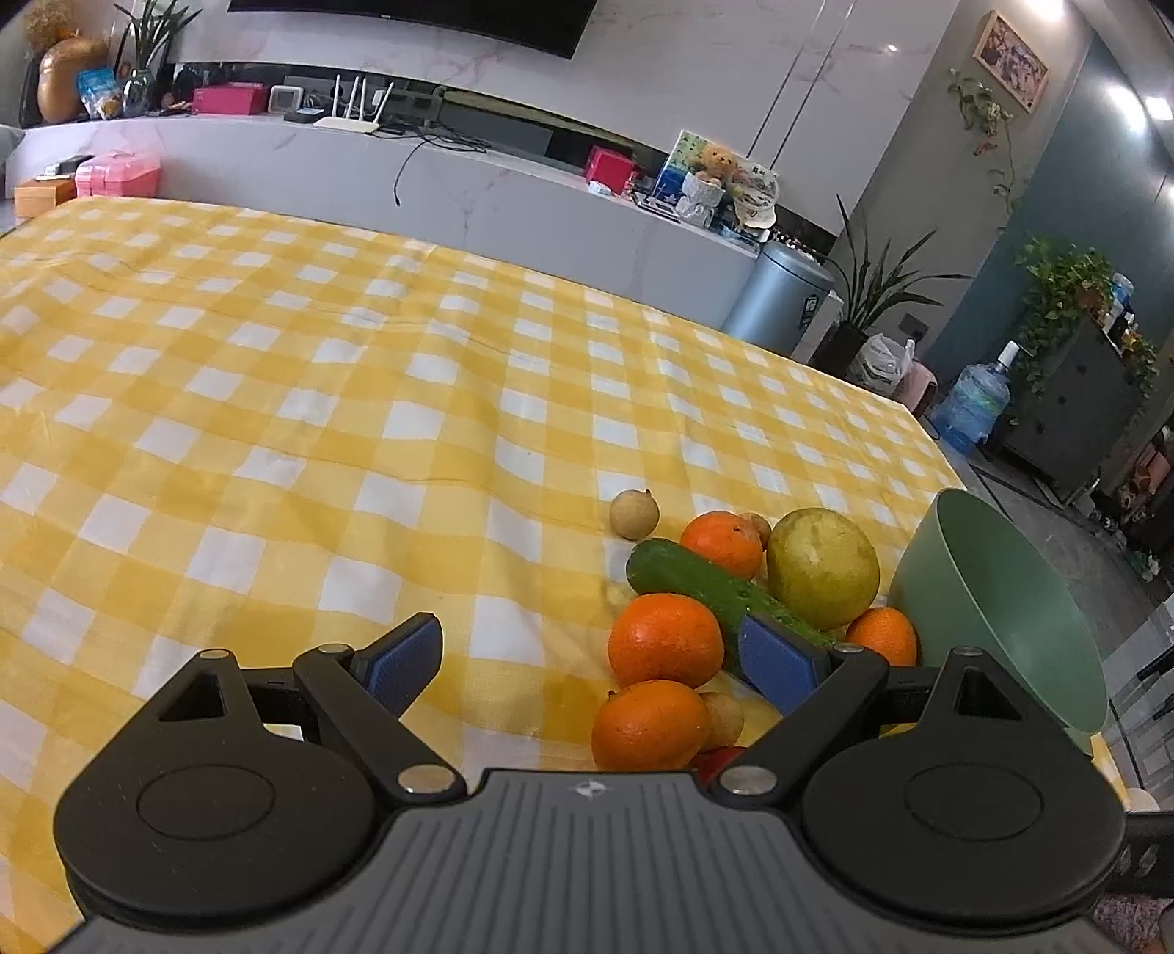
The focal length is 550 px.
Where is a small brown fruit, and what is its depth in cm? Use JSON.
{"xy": [634, 516], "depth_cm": 30.3}
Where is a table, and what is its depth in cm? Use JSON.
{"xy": [309, 382], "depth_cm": 28.5}
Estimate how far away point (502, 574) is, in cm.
23.3
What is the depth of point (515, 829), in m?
0.051
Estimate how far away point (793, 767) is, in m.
0.061
